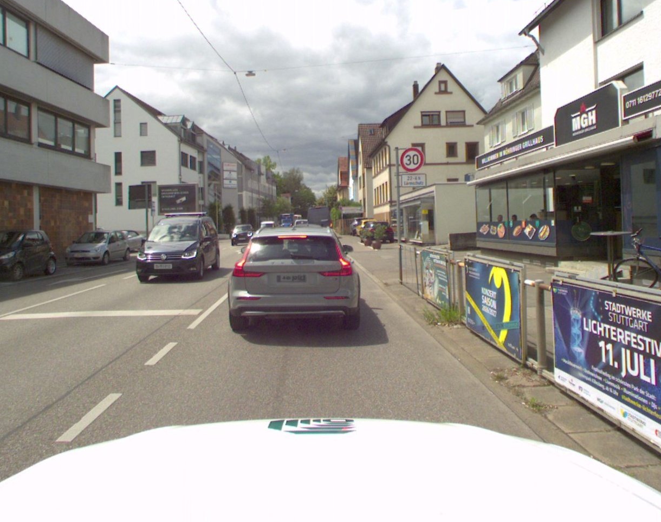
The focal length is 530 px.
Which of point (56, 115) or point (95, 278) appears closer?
point (95, 278)

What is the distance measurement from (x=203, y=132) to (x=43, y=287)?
5238 centimetres

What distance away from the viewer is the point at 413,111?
4136 cm

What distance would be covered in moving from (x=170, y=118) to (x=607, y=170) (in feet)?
165

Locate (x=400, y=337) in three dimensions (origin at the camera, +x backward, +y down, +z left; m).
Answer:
(-7.15, 0.98, -0.91)

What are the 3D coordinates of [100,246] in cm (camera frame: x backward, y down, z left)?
(-2145, -64, 962)

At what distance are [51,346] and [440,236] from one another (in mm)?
22039

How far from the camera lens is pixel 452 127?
4154 centimetres

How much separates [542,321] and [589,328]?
3.18ft

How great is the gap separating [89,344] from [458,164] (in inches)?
1509

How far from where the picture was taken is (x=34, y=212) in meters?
22.5

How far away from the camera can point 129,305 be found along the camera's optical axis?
990cm

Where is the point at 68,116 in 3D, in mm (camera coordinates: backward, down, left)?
(-25087, -7119, 13117)

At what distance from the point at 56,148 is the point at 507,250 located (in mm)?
20874

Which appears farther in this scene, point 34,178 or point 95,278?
point 34,178

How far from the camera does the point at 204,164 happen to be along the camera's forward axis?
63346 mm

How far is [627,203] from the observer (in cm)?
1074

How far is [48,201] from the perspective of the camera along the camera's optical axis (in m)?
23.4

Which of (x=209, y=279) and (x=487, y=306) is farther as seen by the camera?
(x=209, y=279)

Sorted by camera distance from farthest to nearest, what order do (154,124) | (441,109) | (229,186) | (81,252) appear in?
(229,186), (154,124), (441,109), (81,252)

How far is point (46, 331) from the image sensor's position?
25.0 ft

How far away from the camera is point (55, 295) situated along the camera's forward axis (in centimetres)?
1211

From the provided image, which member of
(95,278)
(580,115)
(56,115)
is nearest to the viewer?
(580,115)
